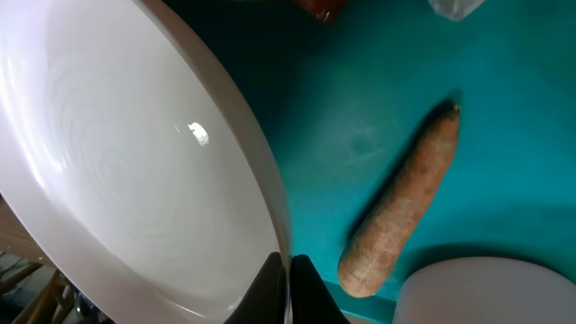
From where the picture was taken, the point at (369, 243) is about 0.151 metres away.
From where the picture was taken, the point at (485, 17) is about 0.095 metres away.
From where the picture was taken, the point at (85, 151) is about 0.127 metres away.
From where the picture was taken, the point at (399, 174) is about 0.134 metres away.
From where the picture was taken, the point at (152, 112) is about 0.106 metres away.
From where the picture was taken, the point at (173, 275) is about 0.144 metres away.
